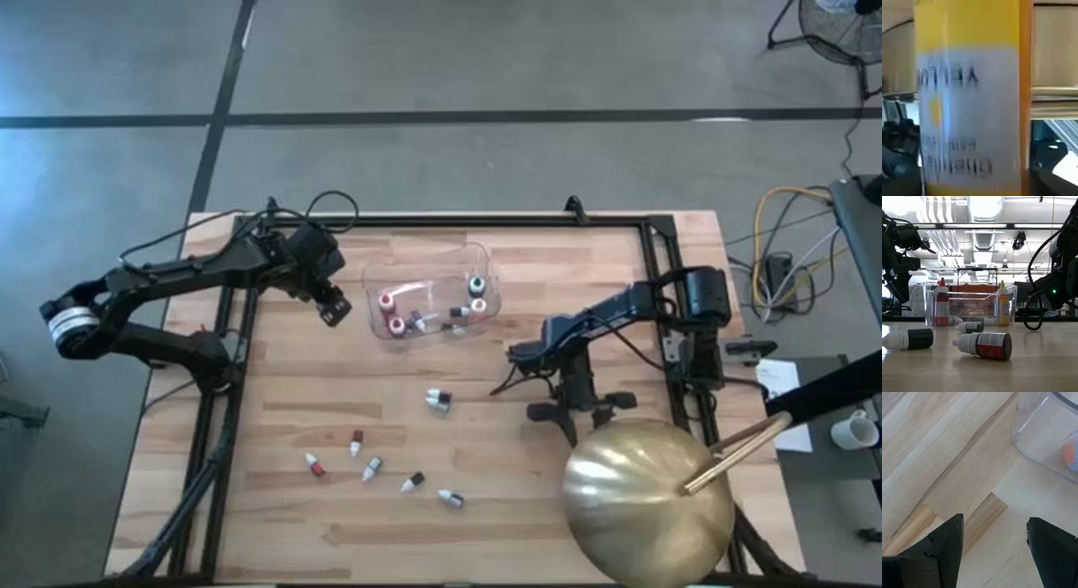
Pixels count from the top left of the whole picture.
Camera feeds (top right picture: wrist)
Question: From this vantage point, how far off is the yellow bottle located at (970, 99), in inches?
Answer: 3.4 in

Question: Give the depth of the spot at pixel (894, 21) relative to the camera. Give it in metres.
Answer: 0.146 m

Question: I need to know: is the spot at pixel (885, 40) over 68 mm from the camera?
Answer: yes

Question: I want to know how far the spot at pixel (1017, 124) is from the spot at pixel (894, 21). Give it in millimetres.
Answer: 84 mm

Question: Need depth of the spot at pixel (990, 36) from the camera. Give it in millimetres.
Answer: 87 mm

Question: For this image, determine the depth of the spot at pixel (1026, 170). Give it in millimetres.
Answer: 93 mm

